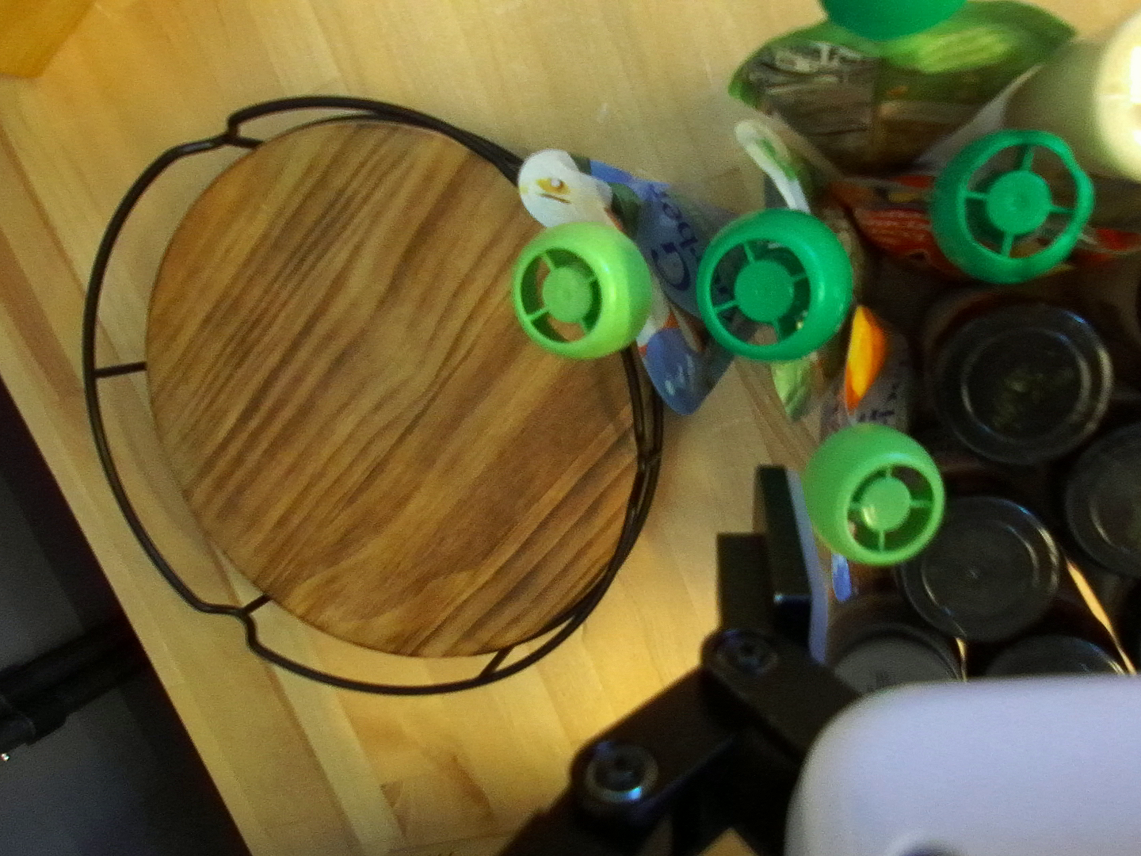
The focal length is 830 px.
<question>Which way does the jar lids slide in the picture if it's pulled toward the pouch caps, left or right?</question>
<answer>Left</answer>
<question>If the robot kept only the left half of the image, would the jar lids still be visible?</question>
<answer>No</answer>
